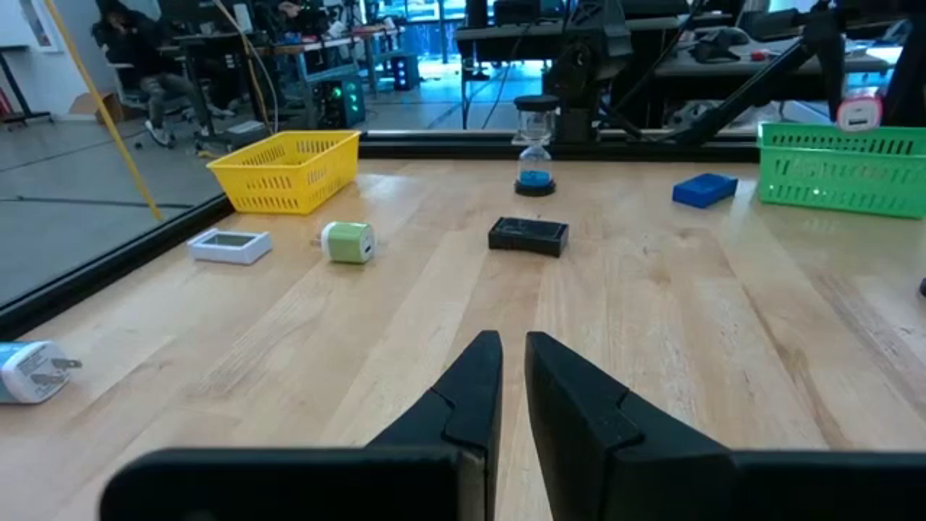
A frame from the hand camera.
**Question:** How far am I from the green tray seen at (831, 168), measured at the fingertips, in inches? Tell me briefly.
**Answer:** The distance separating the green tray seen at (831, 168) from the fingertips is 17.7 in.

